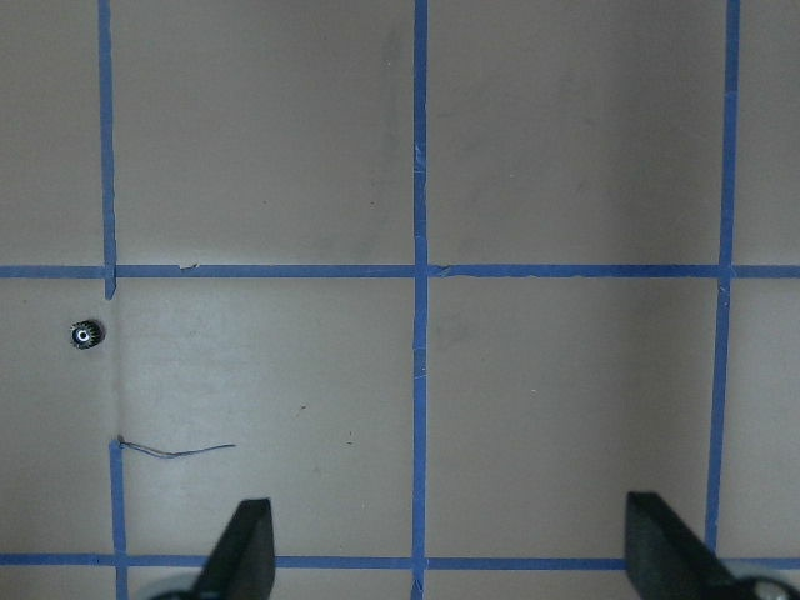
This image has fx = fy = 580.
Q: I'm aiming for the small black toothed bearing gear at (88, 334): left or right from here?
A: left
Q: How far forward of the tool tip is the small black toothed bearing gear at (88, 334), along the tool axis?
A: about 299 millimeters
